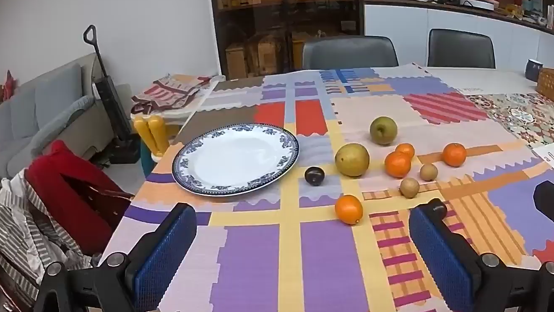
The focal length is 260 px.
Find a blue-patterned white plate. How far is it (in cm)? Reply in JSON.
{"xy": [232, 160], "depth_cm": 42.6}
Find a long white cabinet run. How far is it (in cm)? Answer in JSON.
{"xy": [407, 25], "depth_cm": 128.7}
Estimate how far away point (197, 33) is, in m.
1.624
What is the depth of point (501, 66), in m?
1.393
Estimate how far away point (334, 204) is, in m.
0.329
